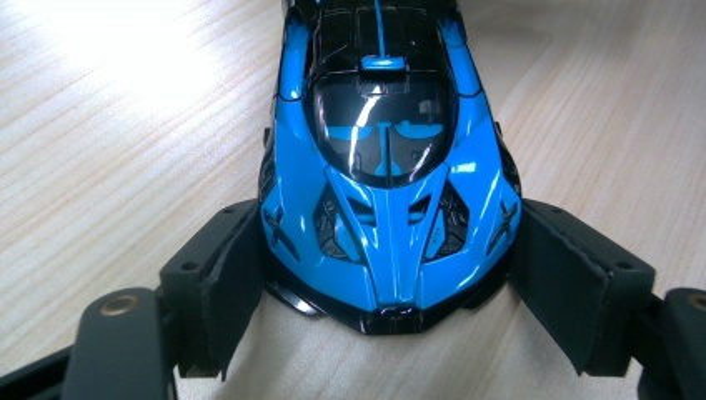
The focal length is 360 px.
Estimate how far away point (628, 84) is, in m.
0.14
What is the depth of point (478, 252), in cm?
7.9
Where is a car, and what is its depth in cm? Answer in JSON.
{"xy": [390, 187], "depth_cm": 8.3}
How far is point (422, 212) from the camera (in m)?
0.08
